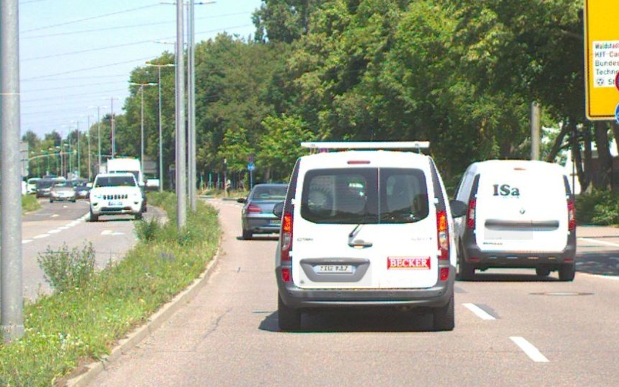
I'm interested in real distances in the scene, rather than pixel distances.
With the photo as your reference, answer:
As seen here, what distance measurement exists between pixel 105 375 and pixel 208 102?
29.1 meters

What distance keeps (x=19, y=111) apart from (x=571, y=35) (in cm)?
5629

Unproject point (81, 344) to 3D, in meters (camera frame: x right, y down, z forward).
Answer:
(-1.69, 1.11, 18.38)

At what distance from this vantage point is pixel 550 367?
19.5 m

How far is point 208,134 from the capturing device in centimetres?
4656

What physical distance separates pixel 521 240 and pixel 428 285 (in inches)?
474

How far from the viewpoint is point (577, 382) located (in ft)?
59.4

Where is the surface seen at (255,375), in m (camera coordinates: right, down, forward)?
(-0.41, 1.35, 18.52)

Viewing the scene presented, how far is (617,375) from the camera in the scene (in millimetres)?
18702

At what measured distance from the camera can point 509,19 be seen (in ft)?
228

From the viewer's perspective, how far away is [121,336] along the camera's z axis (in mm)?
20092

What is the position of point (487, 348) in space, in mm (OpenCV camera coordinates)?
(1544, 1336, 21407)

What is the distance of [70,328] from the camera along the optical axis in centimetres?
2052

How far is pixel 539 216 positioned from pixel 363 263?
40.3 feet

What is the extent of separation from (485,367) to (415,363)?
2.27 ft

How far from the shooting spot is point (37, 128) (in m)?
19.5

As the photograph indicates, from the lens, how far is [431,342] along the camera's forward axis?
2200 cm

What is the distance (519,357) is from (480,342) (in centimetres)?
165
